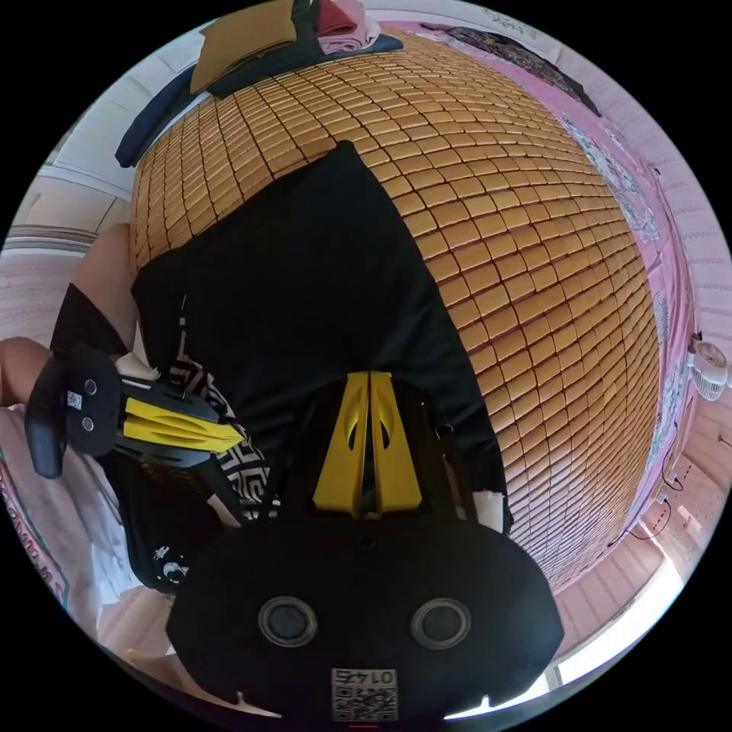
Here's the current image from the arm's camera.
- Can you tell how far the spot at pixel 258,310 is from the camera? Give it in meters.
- Around 0.16 meters.
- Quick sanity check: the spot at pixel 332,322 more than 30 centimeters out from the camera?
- No.
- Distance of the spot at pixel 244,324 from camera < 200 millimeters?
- Yes.
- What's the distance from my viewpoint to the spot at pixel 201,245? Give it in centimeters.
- Around 15 centimeters.
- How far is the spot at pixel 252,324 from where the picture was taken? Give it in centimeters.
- Around 16 centimeters.
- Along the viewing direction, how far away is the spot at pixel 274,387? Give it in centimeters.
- Around 17 centimeters.
